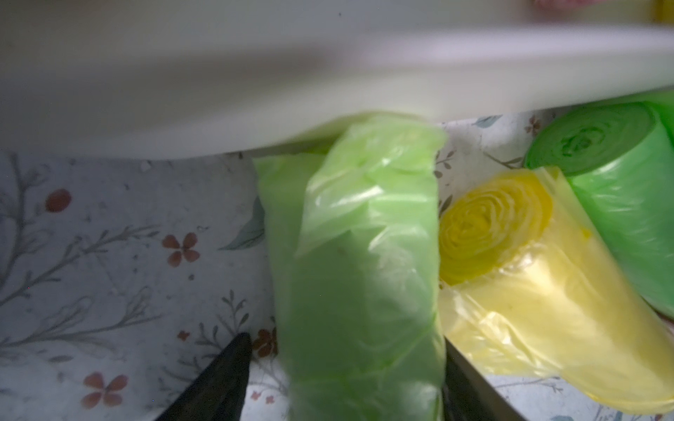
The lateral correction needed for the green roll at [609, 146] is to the right.
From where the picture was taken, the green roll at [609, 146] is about 0.10m away.
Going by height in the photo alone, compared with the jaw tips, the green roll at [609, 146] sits higher.
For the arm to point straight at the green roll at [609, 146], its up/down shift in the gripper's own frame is 0.07m up.
